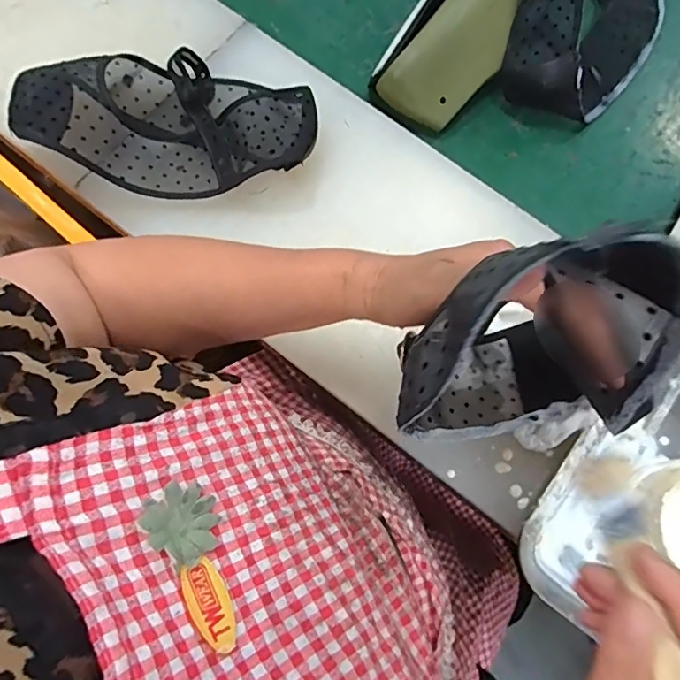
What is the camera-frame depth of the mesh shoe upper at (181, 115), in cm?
47.1
